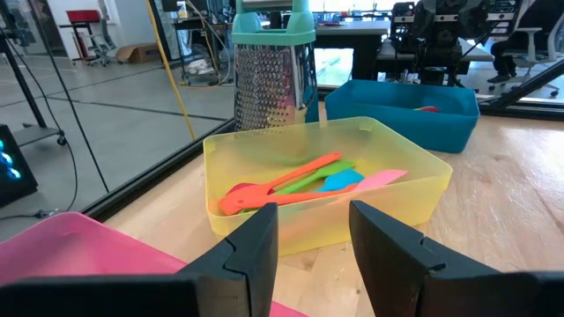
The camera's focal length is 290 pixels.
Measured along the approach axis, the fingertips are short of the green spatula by twenty-nine centimetres.
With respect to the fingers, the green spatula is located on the right.
